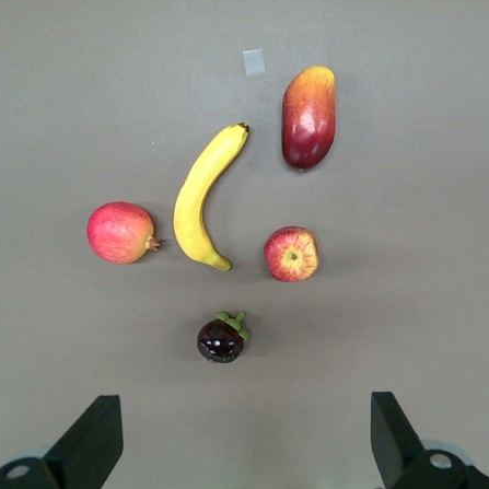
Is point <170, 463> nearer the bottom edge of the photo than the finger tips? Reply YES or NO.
YES
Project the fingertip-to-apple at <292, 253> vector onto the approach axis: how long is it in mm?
353
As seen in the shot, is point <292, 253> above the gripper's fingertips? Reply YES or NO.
YES
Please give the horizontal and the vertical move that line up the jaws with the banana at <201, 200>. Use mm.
left 82, then up 83
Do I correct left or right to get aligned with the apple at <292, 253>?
right
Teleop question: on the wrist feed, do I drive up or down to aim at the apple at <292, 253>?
up
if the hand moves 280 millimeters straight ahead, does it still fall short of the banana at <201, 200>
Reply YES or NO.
YES
